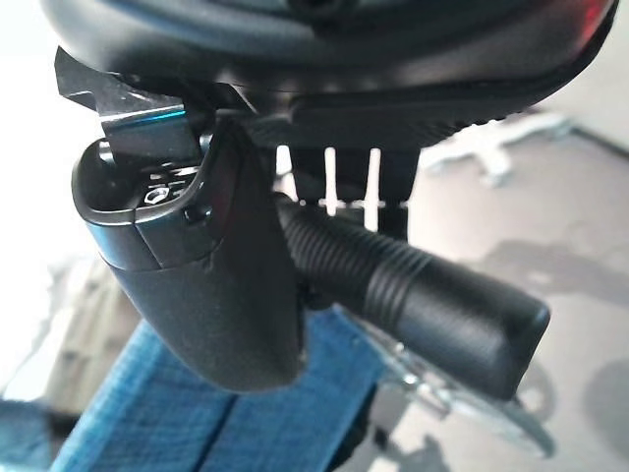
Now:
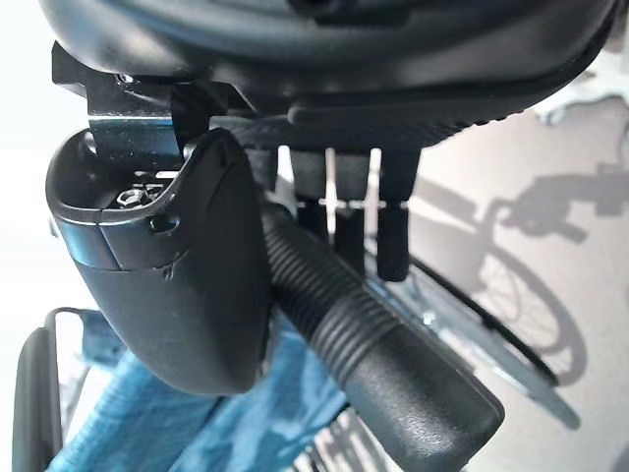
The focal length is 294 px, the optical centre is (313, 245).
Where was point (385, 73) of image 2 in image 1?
on the gripper
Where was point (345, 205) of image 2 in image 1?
moved
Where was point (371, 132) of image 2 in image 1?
on the gripper
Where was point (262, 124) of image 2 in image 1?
on the gripper
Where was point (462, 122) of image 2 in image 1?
on the gripper
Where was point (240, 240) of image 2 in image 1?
on the gripper
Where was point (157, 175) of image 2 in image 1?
moved
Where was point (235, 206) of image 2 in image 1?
on the gripper
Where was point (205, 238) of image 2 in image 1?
on the gripper
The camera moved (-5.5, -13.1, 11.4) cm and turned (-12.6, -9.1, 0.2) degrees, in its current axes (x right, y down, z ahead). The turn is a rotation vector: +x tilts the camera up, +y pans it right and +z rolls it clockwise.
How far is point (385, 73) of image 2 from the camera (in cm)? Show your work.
In image 1: it moves with the camera, so can't triangulate
Estimated depth ≈ 5.2 cm
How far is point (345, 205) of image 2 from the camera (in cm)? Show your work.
In image 1: it moved, so can't triangulate
Estimated depth ≈ 13.4 cm
